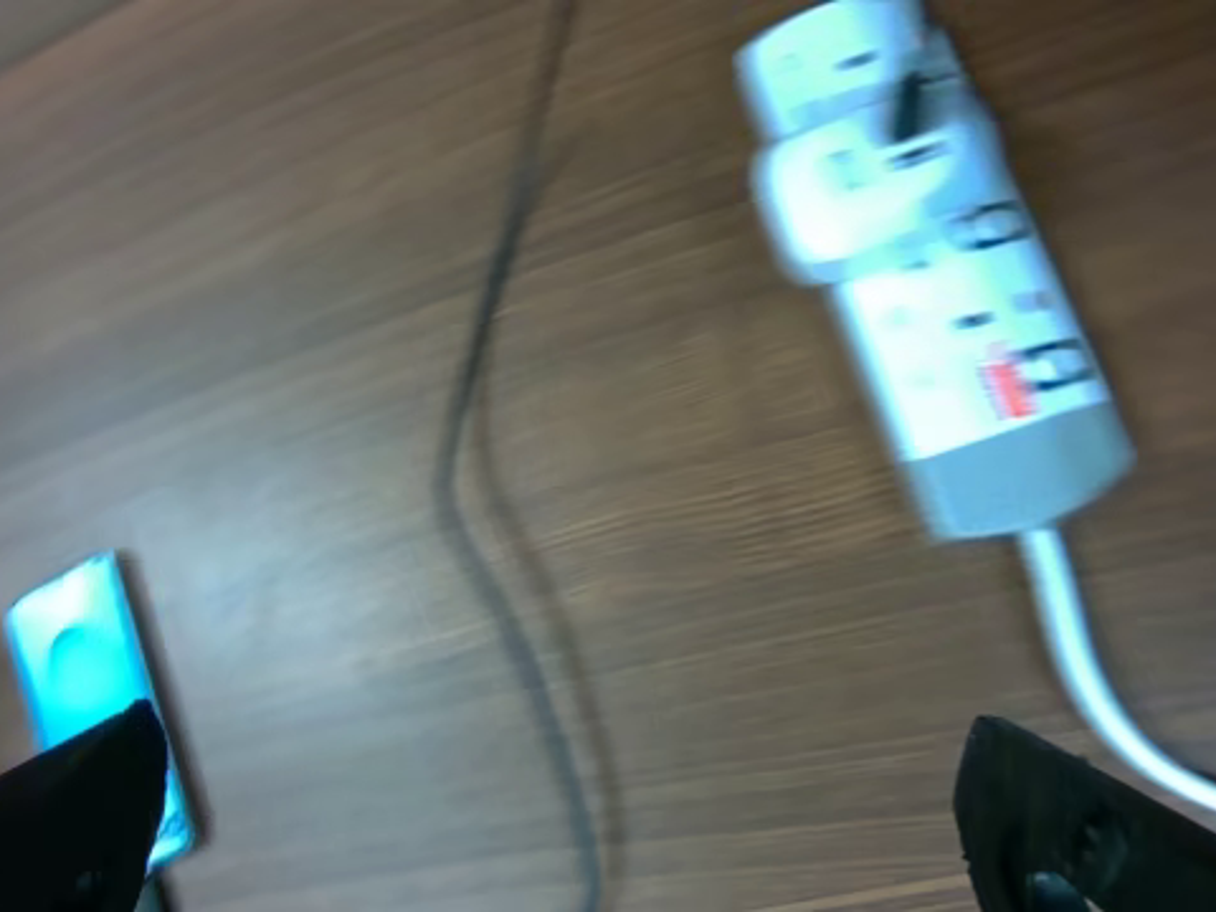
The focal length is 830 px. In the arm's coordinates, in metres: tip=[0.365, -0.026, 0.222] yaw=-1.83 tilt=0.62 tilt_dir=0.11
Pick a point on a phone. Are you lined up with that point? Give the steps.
Phone: pixel (72, 624)
Spot straight below the gripper: (714, 629)
Error right in the image ≈ -0.308 m
Error up in the image ≈ -0.005 m
Image right, in the arm's axes = (cos(yaw), sin(yaw)) = (cos(-1.83), sin(-1.83)) = (-0.256, -0.967)
Image up, in the arm's axes = (-sin(yaw), cos(yaw)) = (0.967, -0.256)
Move = error right × image right + error up × image up = -0.308 × (-0.256, -0.967) + (-0.005) × (0.967, -0.256) = (0.074, 0.299) m
New position = tip + move = (0.365, -0.026) + (0.074, 0.299) = (0.439, 0.273) m
Distance to move = √(0.074² + 0.299²) = 0.308 m
Lined up (within 0.02 m)? 0.308 ≥ 0.02, so no
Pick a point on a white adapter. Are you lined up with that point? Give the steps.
White adapter: pixel (887, 198)
Spot straight below the gripper: (714, 629)
Error right in the image ≈ 0.063 m
Error up in the image ≈ 0.141 m
Image right, in the arm's axes = (cos(yaw), sin(yaw)) = (cos(-1.83), sin(-1.83)) = (-0.256, -0.967)
Image up, in the arm's axes = (-sin(yaw), cos(yaw)) = (0.967, -0.256)
Move = error right × image right + error up × image up = 0.063 × (-0.256, -0.967) + 0.141 × (0.967, -0.256) = (0.120, -0.097) m
New position = tip + move = (0.365, -0.026) + (0.120, -0.097) = (0.485, -0.123) m
Distance to move = √(0.120² + (-0.097)²) = 0.154 m
Lined up (within 0.02 m)? 0.154 ≥ 0.02, so no
